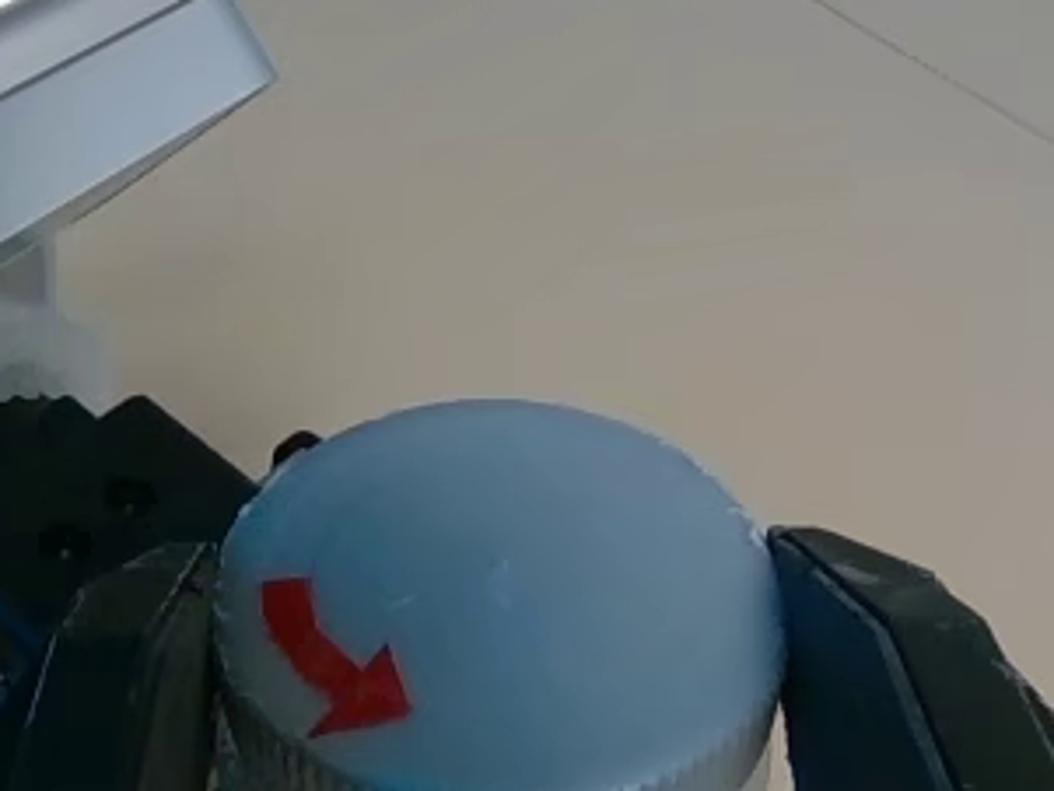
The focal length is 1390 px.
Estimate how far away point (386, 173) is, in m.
0.462
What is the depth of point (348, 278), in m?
0.419
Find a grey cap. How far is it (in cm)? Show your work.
Pixel: (498, 624)
Endpoints: (218, 642), (782, 642)
Apparent size = 782 - 218 = 564 px
Actual size ~ 4.6 cm
Distance = focal length * actual size / apparent size = 1390 * 4.6 / 564 = 11.3 cm
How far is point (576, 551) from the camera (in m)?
0.115
